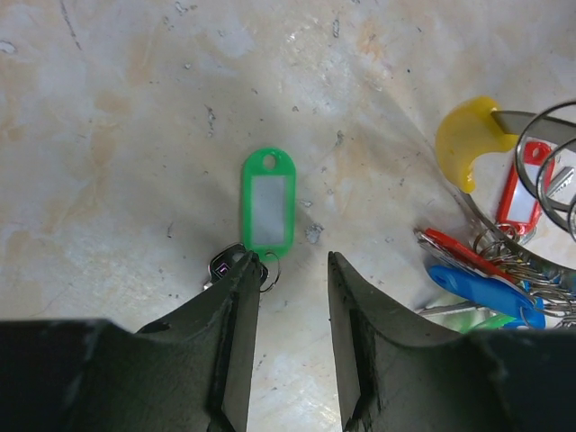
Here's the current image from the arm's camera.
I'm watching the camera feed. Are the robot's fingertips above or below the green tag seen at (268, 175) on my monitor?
Below.

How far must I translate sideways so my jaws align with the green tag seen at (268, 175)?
Left: 1.1cm.

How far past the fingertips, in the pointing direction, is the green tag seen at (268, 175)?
2.6cm.

